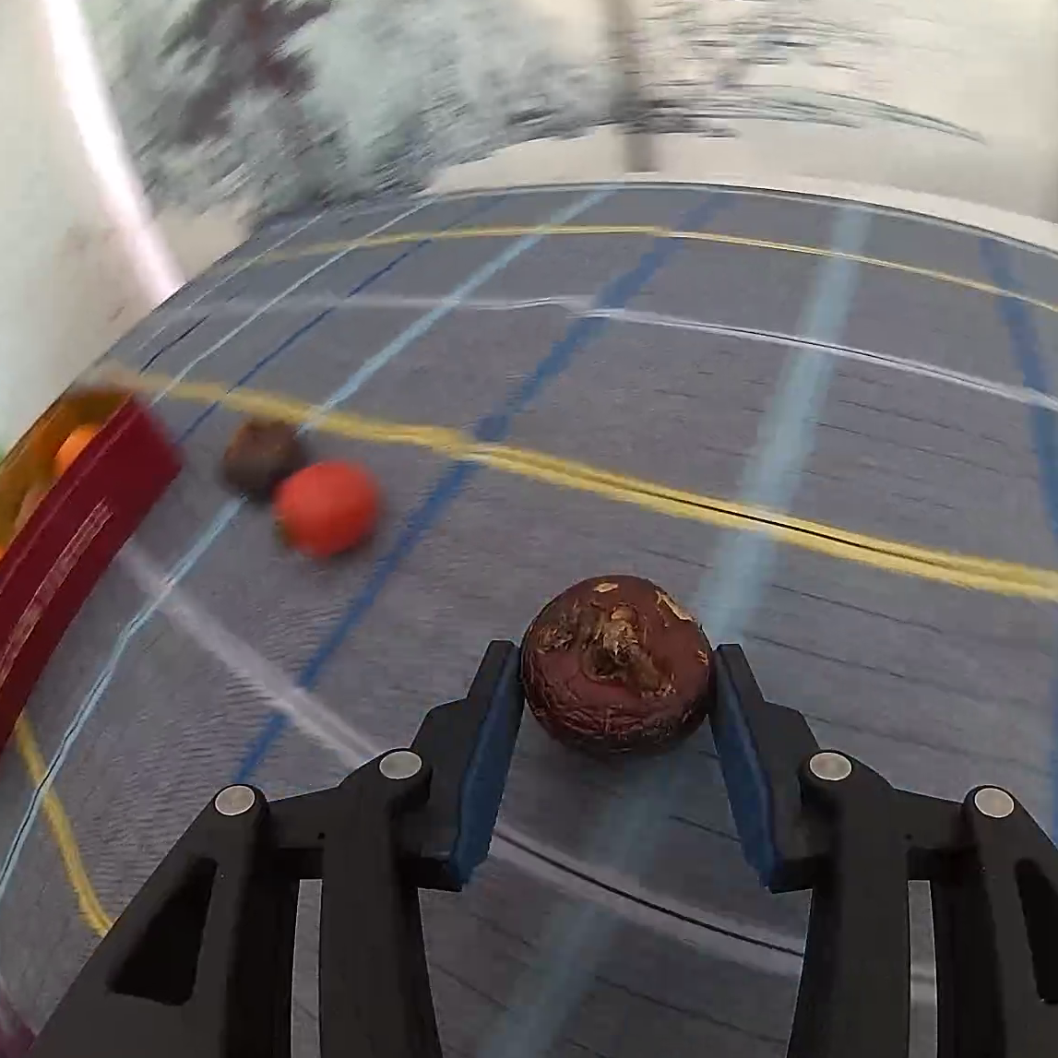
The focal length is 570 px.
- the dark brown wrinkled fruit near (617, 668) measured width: 4 cm.
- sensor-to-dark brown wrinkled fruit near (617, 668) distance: 11 cm.
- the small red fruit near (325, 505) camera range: 16 cm.
